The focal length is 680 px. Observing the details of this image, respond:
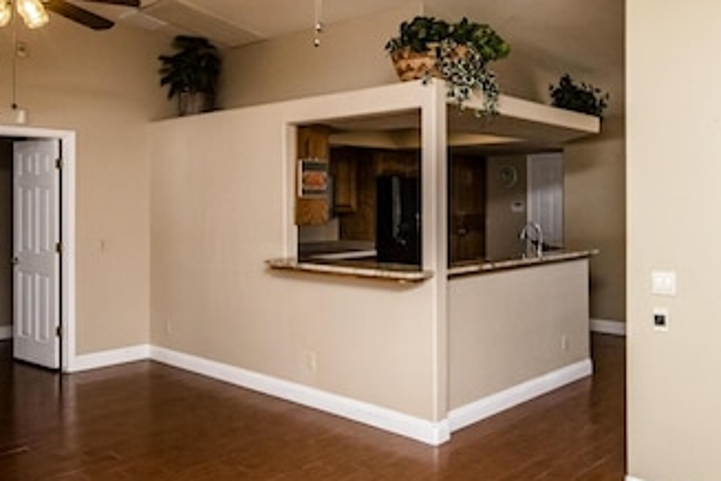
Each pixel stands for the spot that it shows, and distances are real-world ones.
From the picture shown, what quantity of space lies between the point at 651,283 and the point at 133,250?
4.91m

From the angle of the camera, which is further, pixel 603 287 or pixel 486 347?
pixel 603 287

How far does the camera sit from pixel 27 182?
6524 mm

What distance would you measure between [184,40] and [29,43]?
131 centimetres

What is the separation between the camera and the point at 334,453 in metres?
4.09

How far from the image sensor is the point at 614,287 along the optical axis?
7.62 meters

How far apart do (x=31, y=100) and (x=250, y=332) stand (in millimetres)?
2693

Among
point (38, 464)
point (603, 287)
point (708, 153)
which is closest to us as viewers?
point (708, 153)

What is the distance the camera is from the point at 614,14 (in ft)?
16.3

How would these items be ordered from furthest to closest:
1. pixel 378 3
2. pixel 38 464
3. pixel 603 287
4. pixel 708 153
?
1. pixel 603 287
2. pixel 378 3
3. pixel 38 464
4. pixel 708 153

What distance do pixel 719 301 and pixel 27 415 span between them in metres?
4.55

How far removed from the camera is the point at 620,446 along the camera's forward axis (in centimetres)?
403

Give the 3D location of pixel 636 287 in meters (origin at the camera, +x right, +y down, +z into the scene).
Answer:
(1.33, 0.23, 3.19)

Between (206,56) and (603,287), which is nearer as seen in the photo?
(206,56)

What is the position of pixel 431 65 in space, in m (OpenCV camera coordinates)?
(0.43, -1.04, 4.01)

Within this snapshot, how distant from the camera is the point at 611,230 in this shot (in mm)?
7531

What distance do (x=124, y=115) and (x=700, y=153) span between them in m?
5.16

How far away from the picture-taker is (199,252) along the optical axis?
6.04 meters

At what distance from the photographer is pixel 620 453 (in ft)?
12.9

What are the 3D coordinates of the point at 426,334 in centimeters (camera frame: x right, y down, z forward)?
(42, 58, 422)

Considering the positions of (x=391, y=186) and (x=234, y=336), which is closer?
(x=234, y=336)

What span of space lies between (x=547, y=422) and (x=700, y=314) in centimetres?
180

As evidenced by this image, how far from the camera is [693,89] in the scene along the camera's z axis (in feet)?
9.69
